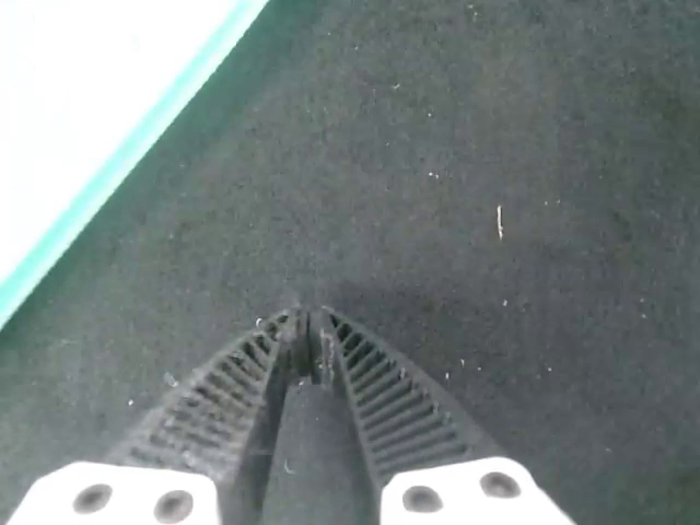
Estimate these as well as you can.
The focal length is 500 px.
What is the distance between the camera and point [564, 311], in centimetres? 13.7 centimetres.
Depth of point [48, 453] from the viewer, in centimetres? 13.7 centimetres.
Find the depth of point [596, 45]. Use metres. 0.142 metres.
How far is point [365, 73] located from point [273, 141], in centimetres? 3.3 centimetres.
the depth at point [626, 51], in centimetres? 14.2 centimetres.
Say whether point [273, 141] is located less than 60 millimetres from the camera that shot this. Nope.
